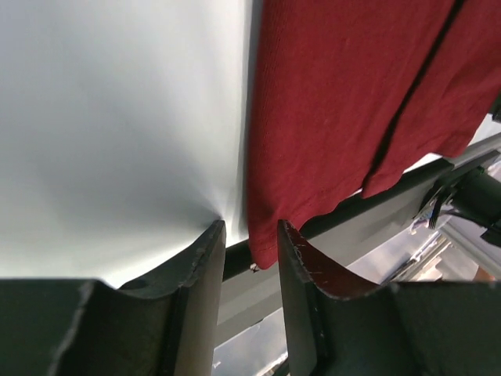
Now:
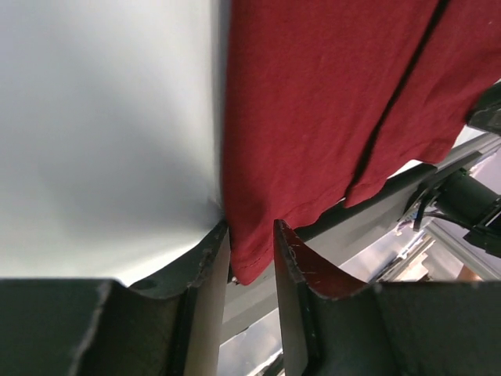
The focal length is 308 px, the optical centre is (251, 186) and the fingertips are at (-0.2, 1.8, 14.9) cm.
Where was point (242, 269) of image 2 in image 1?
[261, 252]
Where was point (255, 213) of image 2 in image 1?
[275, 196]
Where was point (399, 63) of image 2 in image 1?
[420, 50]
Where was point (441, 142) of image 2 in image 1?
[460, 135]
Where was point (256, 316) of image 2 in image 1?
[271, 308]
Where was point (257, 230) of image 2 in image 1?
[275, 216]
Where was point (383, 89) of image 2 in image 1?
[403, 76]
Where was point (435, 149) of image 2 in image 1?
[454, 142]
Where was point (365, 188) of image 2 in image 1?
[382, 178]
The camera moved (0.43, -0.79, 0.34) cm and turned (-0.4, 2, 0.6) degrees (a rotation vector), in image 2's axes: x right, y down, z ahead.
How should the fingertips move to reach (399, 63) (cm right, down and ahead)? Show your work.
Same point in image 1: (420, 50)
Lens distortion: small
Without the rotation = (420, 50) rotated by (0.4, -2, -0.6) degrees = (405, 48)
Shift in y = 48 - 63 = -15 px
Pixels from centre = 48 - 186 = -138 px
Depth = (focal length * move down - pixels from centre * move ahead) / shift = (308 * (-0.79) - (-138) * 0.34) / (-15) = (-243.32 - (-46.92)) / (-15) = -196.4 / (-15) = 13.1 cm
Right of the camera = (x - centre x) * depth / focal length = (399 - 251) * 13.1 / 308 = 6.3 cm
Down from the camera = (y - centre y) * depth / focal length = (63 - 186) * 13.1 / 308 = -5.2 cm
Offset = (right, down, depth) - fingertips = (6.3, -5.2, 13.1) - (-0.2, 1.8, 14.9) = (6.5, -7.0, -1.8) cm
Between the fingers? no
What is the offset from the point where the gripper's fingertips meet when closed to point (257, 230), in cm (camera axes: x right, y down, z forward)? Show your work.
Same point in image 1: (275, 216)
Lens distortion: small
Without the rotation = (275, 216) rotated by (0.4, -2, -0.6) degrees = (264, 214)
Shift in y = 214 - 230 = -16 px
Pixels from centre = 214 - 186 = 28 px
Depth = (focal length * move down - pixels from centre * move ahead) / shift = (308 * (-0.79) - 28 * 0.34) / (-16) = (-243.32 - 9.52) / (-16) = -252.84 / (-16) = 15.8 cm
Right of the camera = (x - centre x) * depth / focal length = (257 - 251) * 15.8 / 308 = 0.3 cm
Down from the camera = (y - centre y) * depth / focal length = (230 - 186) * 15.8 / 308 = 2.3 cm
Offset = (right, down, depth) - fingertips = (0.3, 2.3, 15.8) - (-0.2, 1.8, 14.9) = (0.5, 0.5, 0.9) cm
Between the fingers? yes
